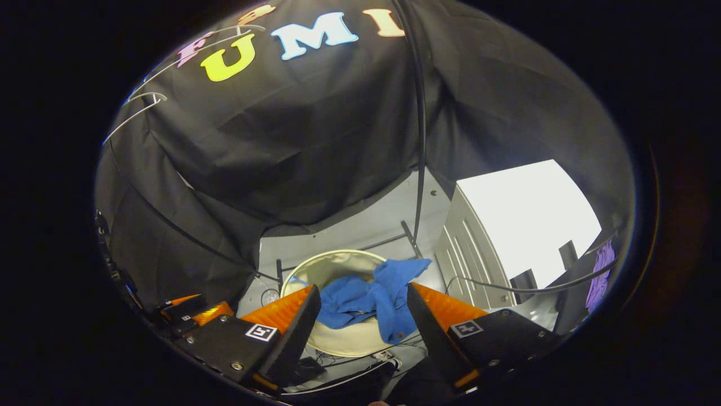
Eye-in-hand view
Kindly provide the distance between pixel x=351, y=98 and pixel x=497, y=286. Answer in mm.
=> 874
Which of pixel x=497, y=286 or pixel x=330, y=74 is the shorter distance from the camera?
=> pixel x=497, y=286
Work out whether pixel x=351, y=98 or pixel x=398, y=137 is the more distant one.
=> pixel x=398, y=137
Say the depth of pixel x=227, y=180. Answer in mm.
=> 664
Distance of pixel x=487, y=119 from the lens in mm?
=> 584
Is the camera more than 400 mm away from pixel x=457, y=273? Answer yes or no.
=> yes
